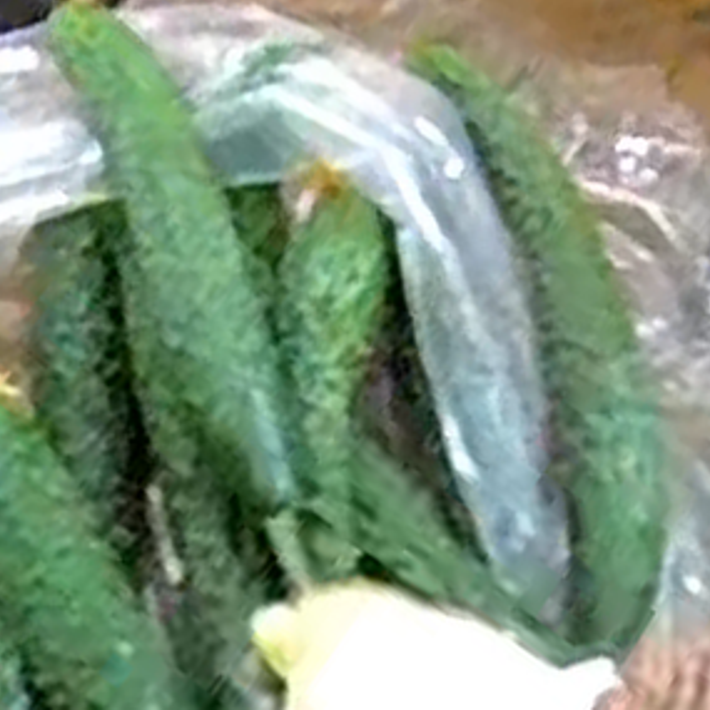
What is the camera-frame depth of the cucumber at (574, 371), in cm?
65.7
